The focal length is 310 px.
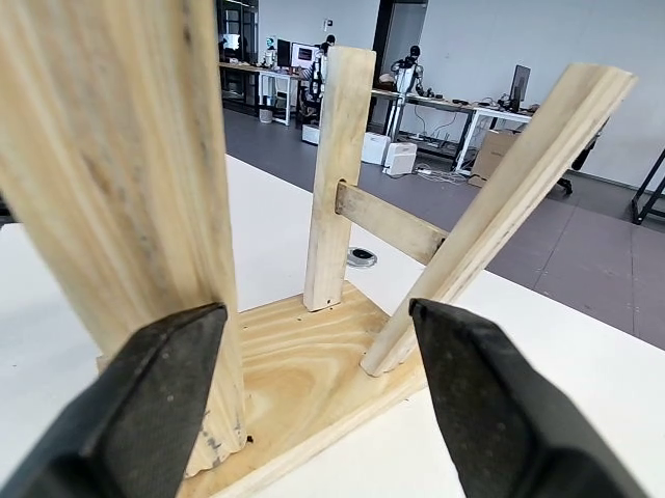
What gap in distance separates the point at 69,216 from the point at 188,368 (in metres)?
0.045

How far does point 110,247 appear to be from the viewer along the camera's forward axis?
0.080 metres

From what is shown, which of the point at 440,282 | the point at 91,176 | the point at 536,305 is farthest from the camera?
the point at 536,305

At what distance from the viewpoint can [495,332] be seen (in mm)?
71

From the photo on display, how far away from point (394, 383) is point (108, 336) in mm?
192

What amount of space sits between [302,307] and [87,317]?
0.213m

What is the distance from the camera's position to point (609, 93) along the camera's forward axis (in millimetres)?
116

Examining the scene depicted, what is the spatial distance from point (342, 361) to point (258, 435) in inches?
3.21

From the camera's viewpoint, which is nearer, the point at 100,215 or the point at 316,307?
the point at 100,215

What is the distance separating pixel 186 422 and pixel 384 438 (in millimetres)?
177

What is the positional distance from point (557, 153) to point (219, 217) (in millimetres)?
133

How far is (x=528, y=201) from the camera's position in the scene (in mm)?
141

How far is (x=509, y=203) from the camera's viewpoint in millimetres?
141

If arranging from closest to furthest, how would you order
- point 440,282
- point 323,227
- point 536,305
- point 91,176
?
point 91,176 < point 440,282 < point 323,227 < point 536,305

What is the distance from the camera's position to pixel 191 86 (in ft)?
0.240

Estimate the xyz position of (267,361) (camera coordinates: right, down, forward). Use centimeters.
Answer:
(-4.6, 6.6, 23.7)

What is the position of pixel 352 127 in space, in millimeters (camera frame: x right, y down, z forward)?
(16, -100, 212)

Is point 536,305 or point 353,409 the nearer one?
point 353,409

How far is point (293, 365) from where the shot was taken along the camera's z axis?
237mm

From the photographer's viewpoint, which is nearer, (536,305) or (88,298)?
(88,298)

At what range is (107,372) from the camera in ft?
0.198

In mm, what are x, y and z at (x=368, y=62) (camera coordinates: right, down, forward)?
(24, -130, 193)

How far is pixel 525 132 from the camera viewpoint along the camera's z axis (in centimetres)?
13.4
